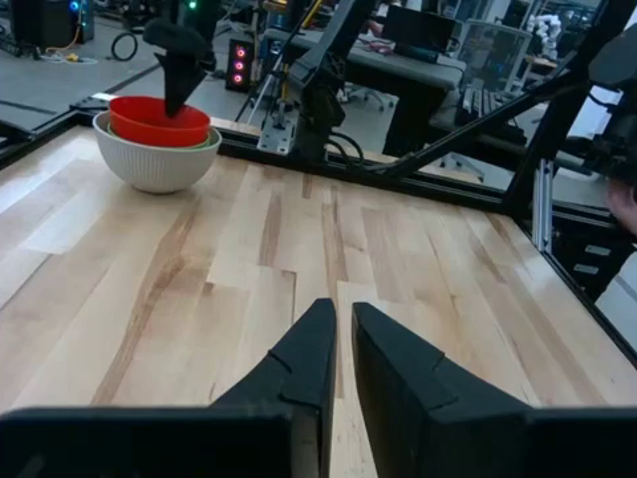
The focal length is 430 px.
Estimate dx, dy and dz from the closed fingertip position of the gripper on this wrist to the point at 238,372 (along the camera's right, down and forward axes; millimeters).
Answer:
(-68, 82, 217)

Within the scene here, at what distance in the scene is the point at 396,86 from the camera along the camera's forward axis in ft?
3.230

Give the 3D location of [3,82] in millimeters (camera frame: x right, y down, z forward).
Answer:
(-2435, -1203, 3217)

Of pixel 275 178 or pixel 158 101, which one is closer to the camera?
pixel 158 101

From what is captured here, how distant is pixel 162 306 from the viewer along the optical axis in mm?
367

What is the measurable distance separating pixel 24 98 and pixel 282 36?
2.945 m

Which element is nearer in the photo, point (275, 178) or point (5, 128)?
point (5, 128)

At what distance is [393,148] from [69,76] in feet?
12.323

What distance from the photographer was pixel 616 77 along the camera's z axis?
510 mm

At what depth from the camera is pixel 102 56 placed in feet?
14.481

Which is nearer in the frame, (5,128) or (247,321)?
(247,321)

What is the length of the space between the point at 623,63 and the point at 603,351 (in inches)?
13.12

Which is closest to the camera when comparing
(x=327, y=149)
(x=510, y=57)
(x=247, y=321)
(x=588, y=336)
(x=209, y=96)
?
(x=247, y=321)

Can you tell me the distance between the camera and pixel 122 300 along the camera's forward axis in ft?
1.182

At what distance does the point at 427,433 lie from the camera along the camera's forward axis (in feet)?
0.193

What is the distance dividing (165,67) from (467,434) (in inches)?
22.40

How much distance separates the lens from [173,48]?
46.8cm

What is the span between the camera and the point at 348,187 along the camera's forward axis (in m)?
0.687

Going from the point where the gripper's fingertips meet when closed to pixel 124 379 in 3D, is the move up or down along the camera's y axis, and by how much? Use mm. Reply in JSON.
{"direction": "down", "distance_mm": 79}

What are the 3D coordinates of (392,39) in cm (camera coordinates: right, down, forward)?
(19.2, -52.4, 113.7)

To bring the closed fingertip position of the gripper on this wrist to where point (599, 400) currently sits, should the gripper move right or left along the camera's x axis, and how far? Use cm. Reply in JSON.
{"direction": "right", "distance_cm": 25.0}

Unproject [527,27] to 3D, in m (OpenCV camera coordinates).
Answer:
(1.754, -1.780, 3.663)

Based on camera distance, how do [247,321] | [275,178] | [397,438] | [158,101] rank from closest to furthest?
[397,438]
[247,321]
[158,101]
[275,178]

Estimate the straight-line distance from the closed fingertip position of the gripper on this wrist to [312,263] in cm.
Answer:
37.0

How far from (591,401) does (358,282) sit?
240mm

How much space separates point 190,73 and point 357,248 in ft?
0.989

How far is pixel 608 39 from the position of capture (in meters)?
0.606
